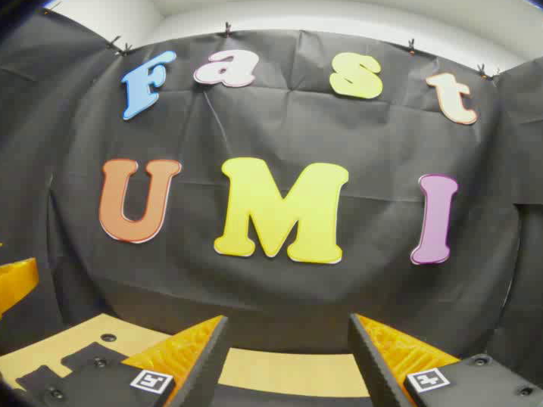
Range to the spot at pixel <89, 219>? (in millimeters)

roughly 626 mm

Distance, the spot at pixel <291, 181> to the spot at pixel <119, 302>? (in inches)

roughly 27 in

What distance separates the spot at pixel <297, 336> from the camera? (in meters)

roughly 0.61 m

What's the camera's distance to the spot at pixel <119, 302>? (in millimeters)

roughly 607 mm

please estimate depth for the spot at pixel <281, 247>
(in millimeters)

roughly 637 mm

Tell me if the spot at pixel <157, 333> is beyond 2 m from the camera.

no

